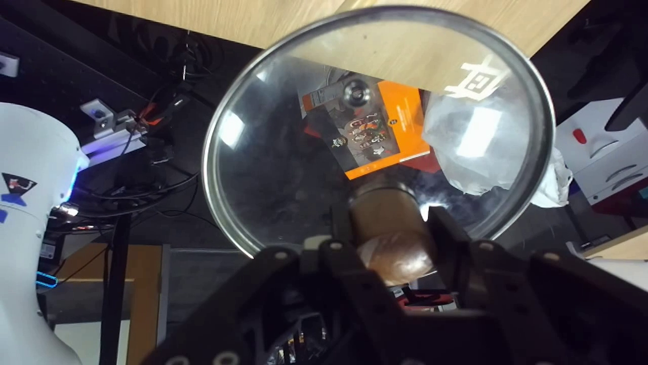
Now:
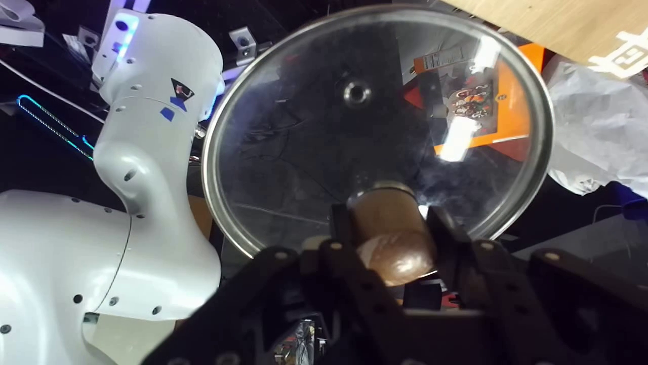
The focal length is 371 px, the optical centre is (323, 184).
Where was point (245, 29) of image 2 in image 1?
[96, 102]
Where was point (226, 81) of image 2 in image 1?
[88, 154]
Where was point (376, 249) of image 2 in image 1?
moved
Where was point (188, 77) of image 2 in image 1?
[26, 167]
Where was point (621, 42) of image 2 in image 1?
[467, 71]
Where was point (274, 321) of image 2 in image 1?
on the gripper
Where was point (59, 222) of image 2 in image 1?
out of view
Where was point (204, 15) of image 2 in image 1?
[45, 94]
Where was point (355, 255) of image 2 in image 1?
on the gripper
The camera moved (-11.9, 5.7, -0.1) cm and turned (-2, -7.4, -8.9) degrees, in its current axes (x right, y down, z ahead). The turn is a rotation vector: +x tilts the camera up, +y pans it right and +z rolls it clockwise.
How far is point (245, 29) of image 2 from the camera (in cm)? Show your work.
Same point in image 1: (96, 102)
Lens distortion: small
Without the rotation = (96, 102) rotated by (2, 7.4, 8.9) degrees = (171, 65)
Disparity in x = 171 − 245 = -74 px
Pixels from centre = 171 − 323 = -152 px
Depth = (focal length × move right − pixels from centre × move ahead) ÷ disparity = (371 × (-11.9) − (-152) × (-0.1)) ÷ (-74) = (-4414.9 − 15.2) ÷ (-74) = -4430.1 ÷ (-74) = 59.9 cm
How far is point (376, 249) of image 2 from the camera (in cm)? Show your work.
Same point in image 1: it moved, so can't triangulate
Depth by eye ≈ 15.1 cm
